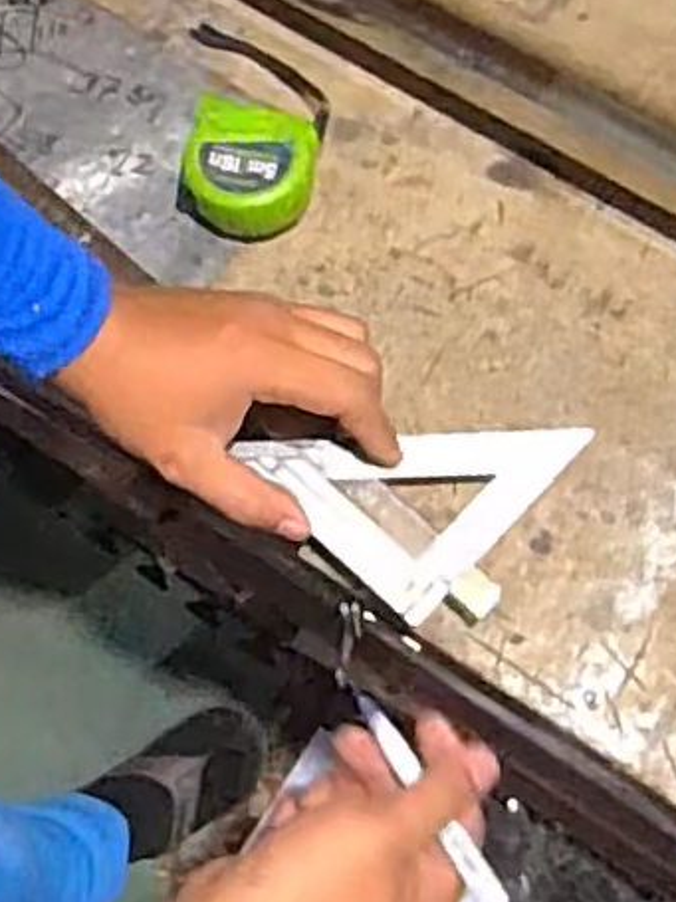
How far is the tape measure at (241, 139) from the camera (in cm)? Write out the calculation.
Opposite edges: (244, 39), (244, 244)
True size ≈ 10.8 cm
Size in the image = 244 - 39 = 205 px
Focal length ≈ 1130 px
Depth = focal length · true size / size in the image = 1130 · 10.8 / 205 = 59.5 cm
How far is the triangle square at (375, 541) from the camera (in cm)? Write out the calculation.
Opposite edges: (237, 454), (594, 438)
True size ≈ 17.0 cm
Size in the image = √((594 - 237)² + (454 - 438)²) = 357 px
Depth = focal length · true size / size in the image = 1130 · 17.0 / 357 = 53.8 cm
